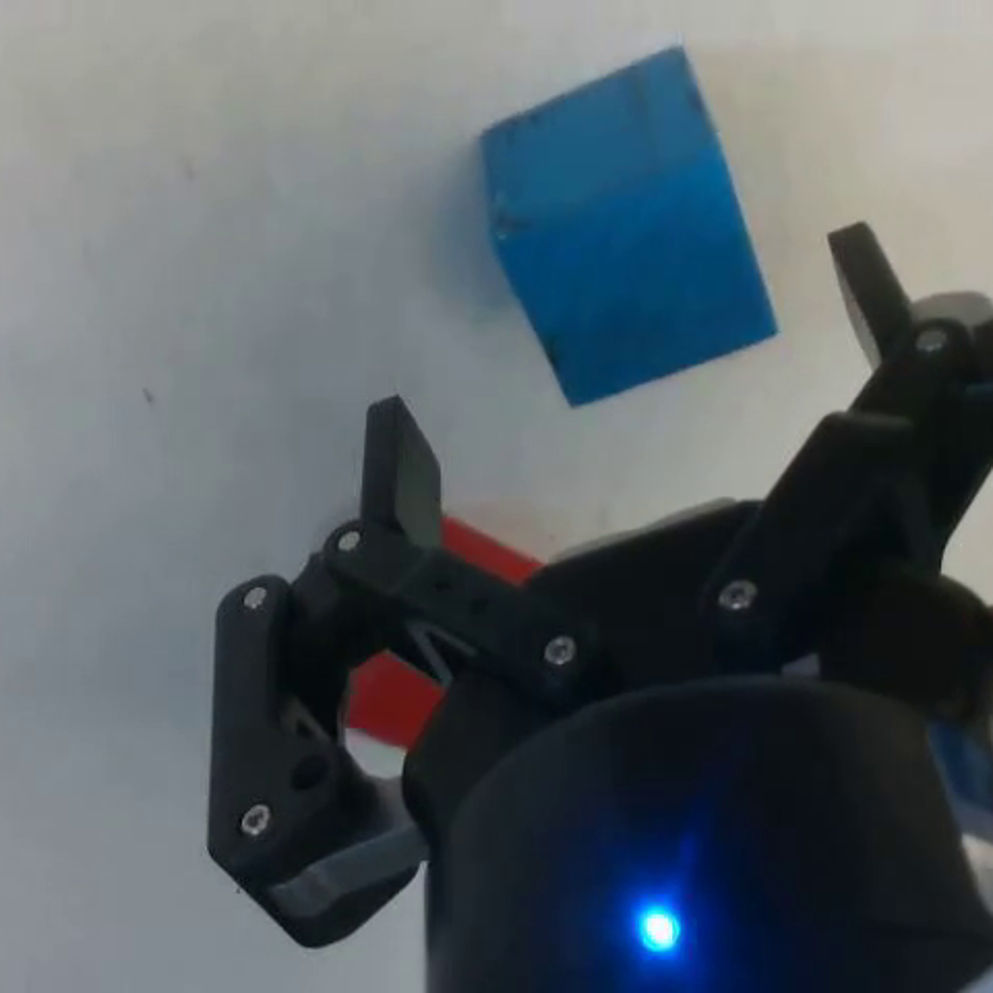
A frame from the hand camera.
From the lens, the blue cube is about 253 mm away.
The blue cube measures 48 mm across.
